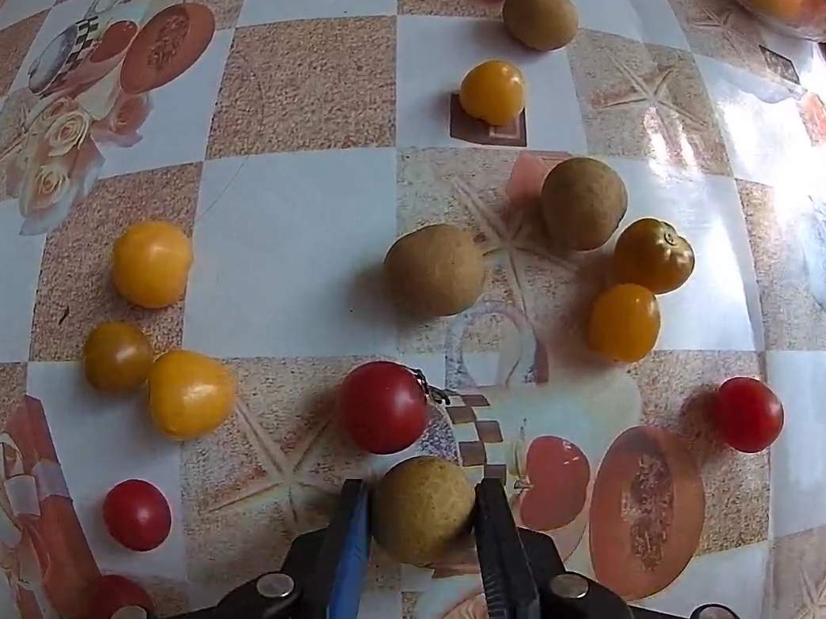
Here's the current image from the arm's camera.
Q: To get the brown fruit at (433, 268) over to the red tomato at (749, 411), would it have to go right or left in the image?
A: right
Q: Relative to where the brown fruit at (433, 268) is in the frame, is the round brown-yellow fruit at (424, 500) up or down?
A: down
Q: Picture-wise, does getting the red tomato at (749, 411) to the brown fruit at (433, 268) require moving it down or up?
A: up
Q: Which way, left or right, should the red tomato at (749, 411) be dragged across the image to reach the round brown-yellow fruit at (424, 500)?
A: left
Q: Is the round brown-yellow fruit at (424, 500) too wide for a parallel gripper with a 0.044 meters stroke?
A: no
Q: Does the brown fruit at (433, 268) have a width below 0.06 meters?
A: yes
